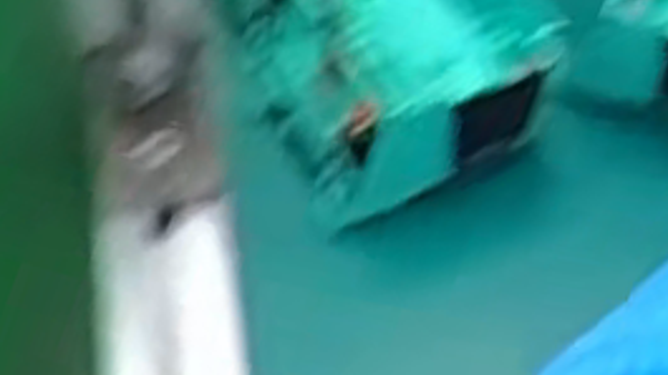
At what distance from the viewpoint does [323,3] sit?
0.505 meters

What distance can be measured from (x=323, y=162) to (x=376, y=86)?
0.032 m

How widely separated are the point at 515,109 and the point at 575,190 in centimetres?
4.0

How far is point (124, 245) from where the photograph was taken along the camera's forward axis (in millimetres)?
488

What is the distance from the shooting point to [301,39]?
1.674ft

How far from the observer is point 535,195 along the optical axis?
19.66 inches

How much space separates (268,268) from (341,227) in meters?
0.024

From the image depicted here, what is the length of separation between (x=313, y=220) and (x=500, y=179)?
5.7 cm

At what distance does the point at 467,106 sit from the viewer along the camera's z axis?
1.543ft

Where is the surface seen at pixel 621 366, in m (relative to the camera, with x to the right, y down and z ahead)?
(0.062, 0.039, 0.360)

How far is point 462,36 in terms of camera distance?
0.489 meters

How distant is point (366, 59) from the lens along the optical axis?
1.576 feet

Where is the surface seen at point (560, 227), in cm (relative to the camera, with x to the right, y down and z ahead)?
(6.8, 1.2, 49.9)

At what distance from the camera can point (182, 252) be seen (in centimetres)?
48.5

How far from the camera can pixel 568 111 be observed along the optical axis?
0.513 meters

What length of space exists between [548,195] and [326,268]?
0.072 m

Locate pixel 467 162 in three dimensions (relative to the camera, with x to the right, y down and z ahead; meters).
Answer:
(0.039, -0.007, 0.487)

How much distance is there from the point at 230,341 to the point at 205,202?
0.052 meters
